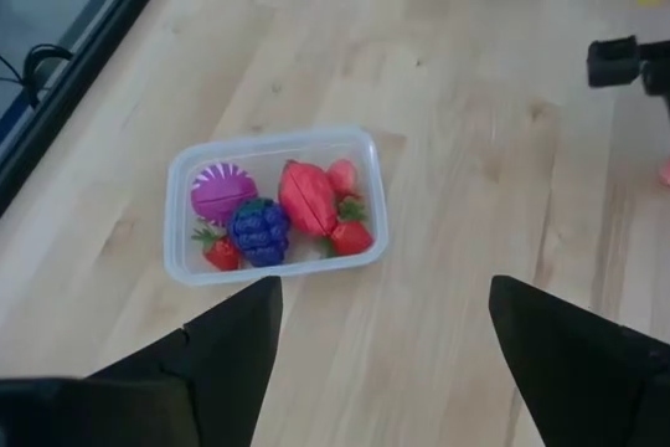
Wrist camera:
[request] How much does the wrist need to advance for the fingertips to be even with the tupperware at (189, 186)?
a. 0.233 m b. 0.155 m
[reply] a
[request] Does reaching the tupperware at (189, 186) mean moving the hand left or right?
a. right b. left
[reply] b
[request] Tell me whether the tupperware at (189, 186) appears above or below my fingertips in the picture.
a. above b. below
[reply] a
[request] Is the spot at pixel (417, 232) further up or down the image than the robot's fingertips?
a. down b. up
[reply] b
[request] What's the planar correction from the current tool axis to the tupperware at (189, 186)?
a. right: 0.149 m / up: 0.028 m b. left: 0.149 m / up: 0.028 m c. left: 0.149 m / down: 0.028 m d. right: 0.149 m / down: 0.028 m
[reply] c
